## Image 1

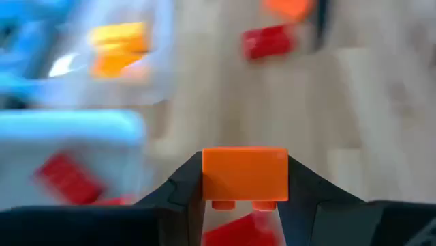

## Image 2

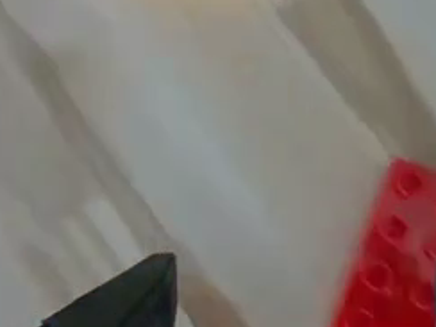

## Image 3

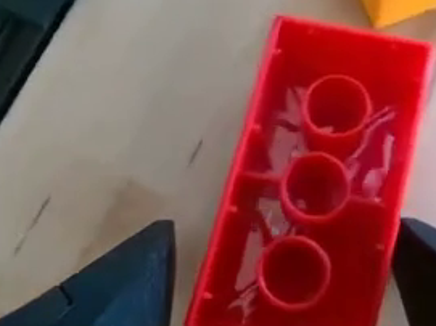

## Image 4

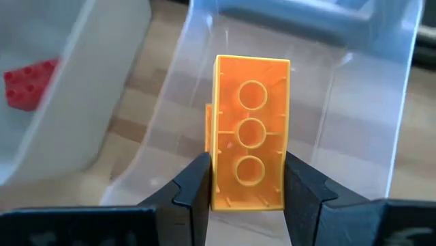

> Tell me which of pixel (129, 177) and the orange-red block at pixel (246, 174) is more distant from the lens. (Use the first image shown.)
The farther one is pixel (129, 177).
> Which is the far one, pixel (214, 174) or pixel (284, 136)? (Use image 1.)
pixel (284, 136)
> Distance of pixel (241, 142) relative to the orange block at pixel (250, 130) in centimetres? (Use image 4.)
Around 0.6 cm, point to point.
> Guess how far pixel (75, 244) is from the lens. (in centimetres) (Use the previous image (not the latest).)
I'd say 12.3 cm.
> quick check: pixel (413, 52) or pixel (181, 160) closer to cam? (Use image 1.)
Pixel (181, 160), by the look of it.
